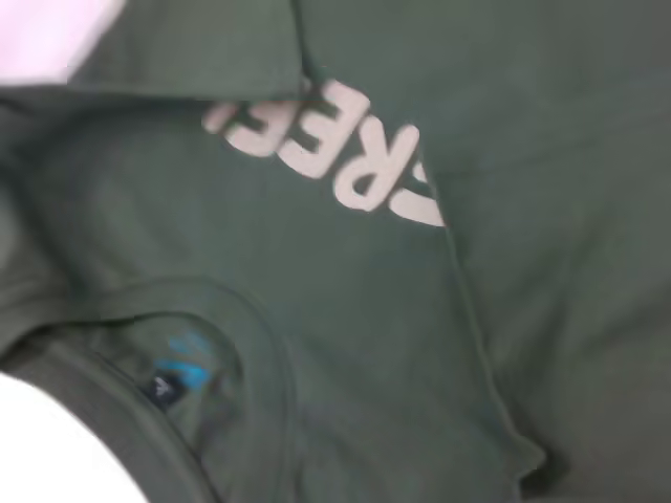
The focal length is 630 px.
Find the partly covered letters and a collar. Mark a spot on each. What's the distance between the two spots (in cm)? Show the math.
Partly covered letters: pixel (336, 152), depth ≈ 33.1 cm
Collar: pixel (266, 347), depth ≈ 30.2 cm
Difference across the image ≈ 10.3 cm
Depth difference = 33.1 − 30.2 = 2.9 cm
Total distance = √(difference across the image² + depth difference²) = √(10.3² + 2.9²) = 10.7 cm
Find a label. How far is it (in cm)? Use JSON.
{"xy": [173, 380], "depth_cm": 31.5}
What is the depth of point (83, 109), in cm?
42.0
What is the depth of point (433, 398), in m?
0.260
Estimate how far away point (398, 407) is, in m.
0.264
